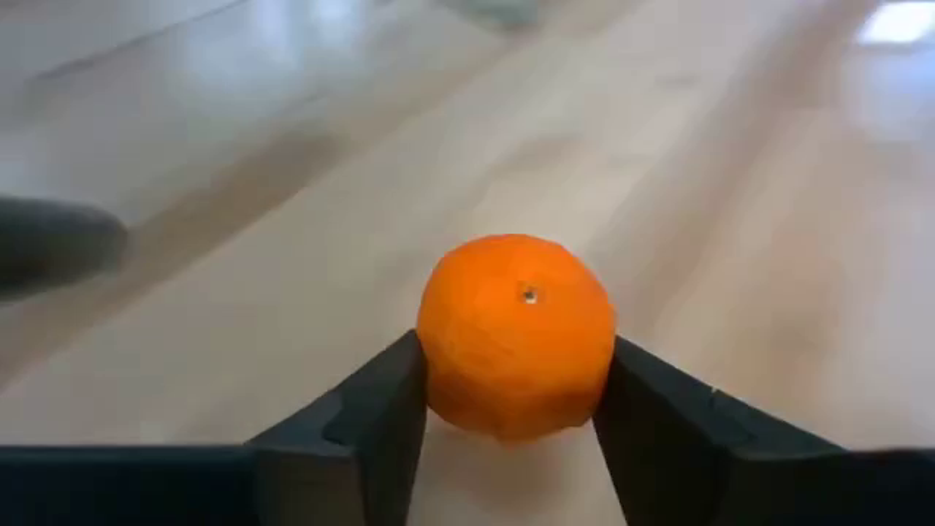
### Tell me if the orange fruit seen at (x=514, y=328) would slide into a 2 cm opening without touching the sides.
No.

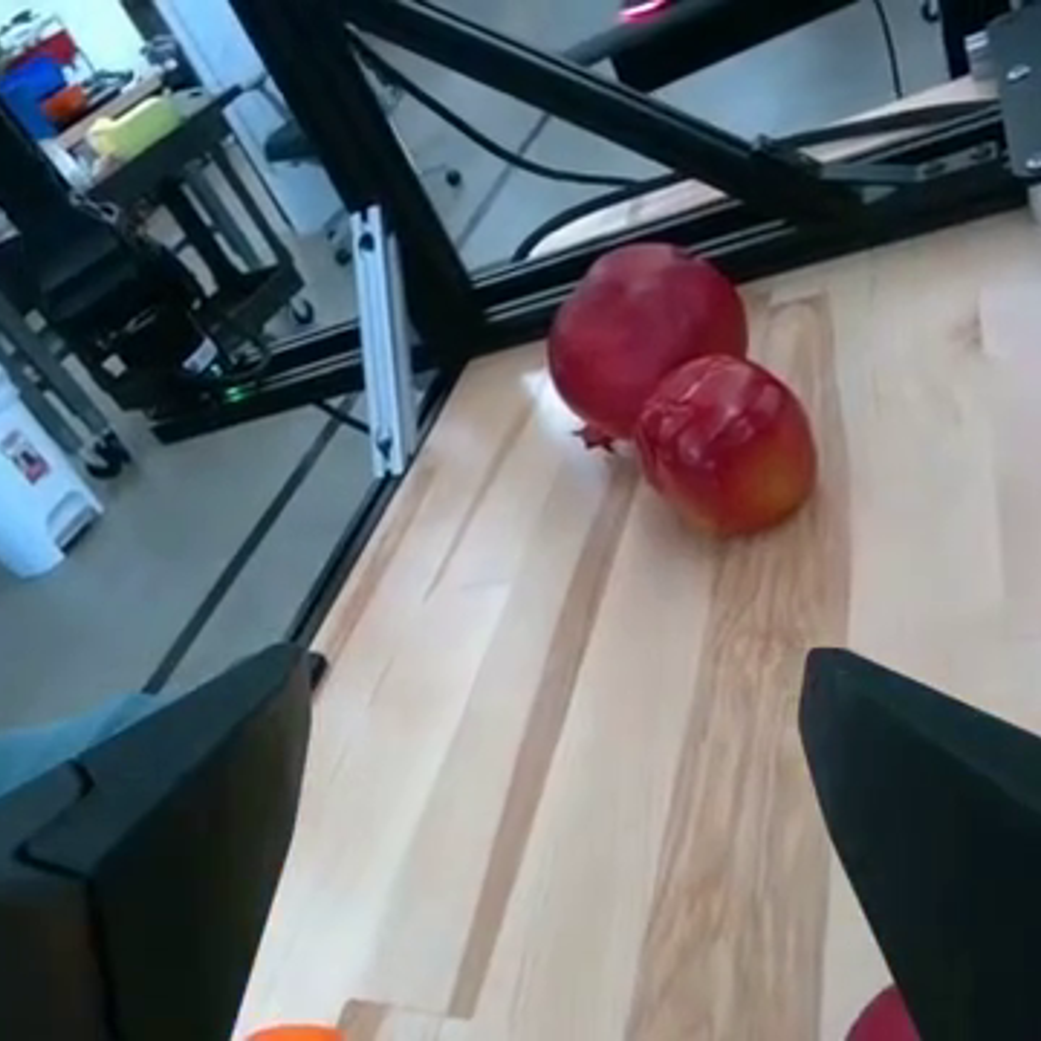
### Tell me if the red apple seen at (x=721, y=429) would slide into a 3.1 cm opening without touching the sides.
No.

